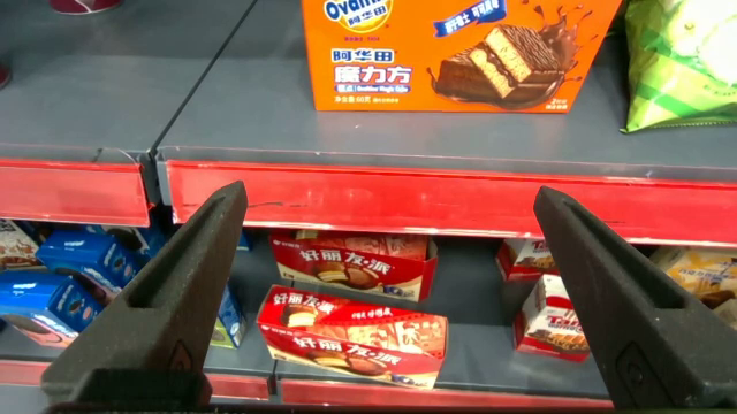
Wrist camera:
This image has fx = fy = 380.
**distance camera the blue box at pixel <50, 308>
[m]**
0.484 m.

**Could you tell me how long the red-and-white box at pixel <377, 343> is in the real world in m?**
0.243 m.

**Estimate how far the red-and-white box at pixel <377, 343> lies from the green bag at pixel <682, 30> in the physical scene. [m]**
0.414 m.

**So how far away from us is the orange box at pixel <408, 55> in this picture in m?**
0.236 m.

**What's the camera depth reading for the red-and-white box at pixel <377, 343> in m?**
0.475 m.

